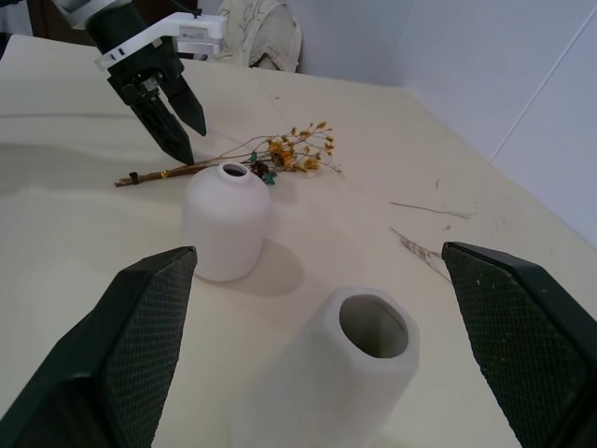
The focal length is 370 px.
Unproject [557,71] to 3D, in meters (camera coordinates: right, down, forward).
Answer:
(0.463, -0.265, 0.641)

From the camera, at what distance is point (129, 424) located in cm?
6.2

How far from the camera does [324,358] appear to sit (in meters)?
0.16

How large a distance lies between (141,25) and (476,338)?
0.36m

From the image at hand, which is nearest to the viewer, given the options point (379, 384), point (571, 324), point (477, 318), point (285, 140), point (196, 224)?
point (571, 324)

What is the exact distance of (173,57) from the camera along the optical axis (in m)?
0.35

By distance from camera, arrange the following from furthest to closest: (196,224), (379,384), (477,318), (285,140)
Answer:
(285,140) → (196,224) → (379,384) → (477,318)

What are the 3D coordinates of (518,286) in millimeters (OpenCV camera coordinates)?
(44, 13, 71)

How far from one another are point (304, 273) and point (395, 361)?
0.729 feet

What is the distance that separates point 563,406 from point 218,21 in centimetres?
35.1

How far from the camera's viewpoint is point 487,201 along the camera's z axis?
0.61 metres

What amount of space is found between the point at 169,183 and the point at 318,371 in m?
0.31

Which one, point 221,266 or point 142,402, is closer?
point 142,402

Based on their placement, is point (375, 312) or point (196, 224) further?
point (196, 224)

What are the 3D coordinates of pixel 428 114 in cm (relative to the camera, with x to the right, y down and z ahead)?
(31.5, -25.2, 85.7)

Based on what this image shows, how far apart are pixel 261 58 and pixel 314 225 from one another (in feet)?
3.38

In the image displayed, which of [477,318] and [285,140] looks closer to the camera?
[477,318]

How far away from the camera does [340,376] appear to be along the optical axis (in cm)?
15.7

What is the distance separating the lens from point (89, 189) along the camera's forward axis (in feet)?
1.23

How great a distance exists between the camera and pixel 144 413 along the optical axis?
6.8cm

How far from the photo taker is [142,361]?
0.07 metres

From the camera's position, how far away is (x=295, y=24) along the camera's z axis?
1.33 m

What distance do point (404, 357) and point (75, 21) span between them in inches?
14.18
